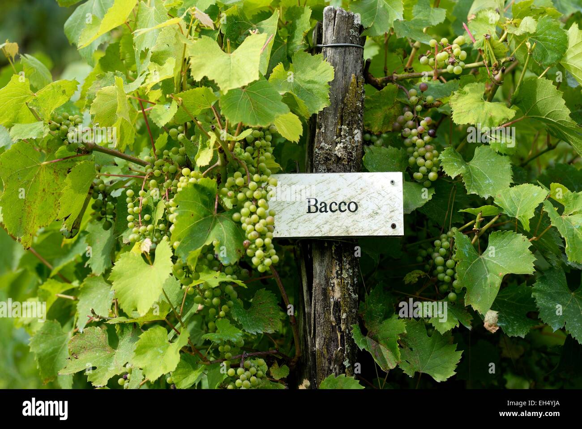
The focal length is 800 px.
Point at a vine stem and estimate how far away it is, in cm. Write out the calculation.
Pixel: (416, 74)
Edges: (366, 80), (514, 60)
Apparent size = √((514 - 366)² + (80 - 60)²) = 149 px
Actual size ≈ 21.6 cm
Distance = focal length · actual size / apparent size = 800 · 21.6 / 149 = 116.0 cm
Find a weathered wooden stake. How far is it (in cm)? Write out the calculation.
Pixel: (335, 254)
Edges: (317, 385), (343, 9)
Apparent size = √((343 - 317)² + (385 - 9)²) = 377 px
Actual size ≈ 50.0 cm
Distance = focal length · actual size / apparent size = 800 · 50.0 / 377 = 106.1 cm
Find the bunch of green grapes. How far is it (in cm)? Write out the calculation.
Pixel: (254, 197)
Edges: (252, 130), (259, 271)
Apparent size = √((259 - 252)² + (271 - 130)²) = 141 px
Actual size ≈ 17.1 cm
Distance = focal length · actual size / apparent size = 800 · 17.1 / 141 = 97.0 cm
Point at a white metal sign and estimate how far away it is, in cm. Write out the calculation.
Pixel: (337, 204)
Edges: (270, 206), (401, 203)
Apparent size = √((401 - 270)² + (206 - 203)²) = 131 px
Actual size ≈ 17.0 cm
Distance = focal length · actual size / apparent size = 800 · 17.0 / 131 = 103.8 cm
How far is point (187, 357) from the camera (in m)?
1.010
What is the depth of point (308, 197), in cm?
103.4
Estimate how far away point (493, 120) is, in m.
1.068
